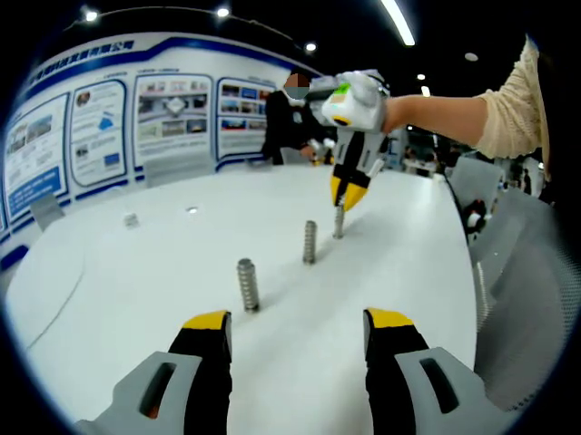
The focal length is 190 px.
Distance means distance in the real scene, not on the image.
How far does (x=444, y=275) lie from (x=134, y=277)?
43.0cm

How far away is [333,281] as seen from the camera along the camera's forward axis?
0.21 m

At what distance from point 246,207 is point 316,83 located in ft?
8.96

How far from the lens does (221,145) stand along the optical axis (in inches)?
81.49

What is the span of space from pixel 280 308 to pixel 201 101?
2319mm

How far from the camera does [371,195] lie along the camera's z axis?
1.980 ft

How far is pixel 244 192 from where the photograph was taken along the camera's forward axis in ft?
1.98

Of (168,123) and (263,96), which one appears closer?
(168,123)

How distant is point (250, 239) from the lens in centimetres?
30.8

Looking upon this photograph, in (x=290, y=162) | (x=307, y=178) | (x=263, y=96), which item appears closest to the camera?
(x=307, y=178)

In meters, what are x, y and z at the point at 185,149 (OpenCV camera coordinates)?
(-1.175, -0.795, 1.766)

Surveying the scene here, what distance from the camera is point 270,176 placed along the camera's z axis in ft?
2.96

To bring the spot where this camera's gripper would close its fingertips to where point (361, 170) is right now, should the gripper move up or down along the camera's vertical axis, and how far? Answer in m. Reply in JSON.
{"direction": "up", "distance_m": 0.131}

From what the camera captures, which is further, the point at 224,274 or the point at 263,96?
the point at 263,96

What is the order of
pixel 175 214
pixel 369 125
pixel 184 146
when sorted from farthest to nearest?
pixel 184 146, pixel 175 214, pixel 369 125

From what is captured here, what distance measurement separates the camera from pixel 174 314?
0.15 m

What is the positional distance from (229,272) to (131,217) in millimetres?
296

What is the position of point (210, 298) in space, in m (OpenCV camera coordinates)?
(-0.089, 0.082, 0.181)

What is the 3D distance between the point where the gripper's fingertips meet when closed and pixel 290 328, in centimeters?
5.2

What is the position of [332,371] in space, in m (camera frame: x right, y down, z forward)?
(0.030, 0.113, 0.111)

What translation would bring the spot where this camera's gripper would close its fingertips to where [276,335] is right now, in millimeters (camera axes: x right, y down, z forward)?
(-18, 40, 29)

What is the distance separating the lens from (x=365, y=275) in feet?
0.73

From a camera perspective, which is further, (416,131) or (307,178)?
(416,131)

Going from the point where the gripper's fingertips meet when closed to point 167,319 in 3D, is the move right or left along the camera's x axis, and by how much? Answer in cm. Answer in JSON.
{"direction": "left", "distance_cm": 12.8}

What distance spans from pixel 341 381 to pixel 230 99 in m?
2.56

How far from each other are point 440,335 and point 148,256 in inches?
15.61

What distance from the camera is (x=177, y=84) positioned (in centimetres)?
139.1
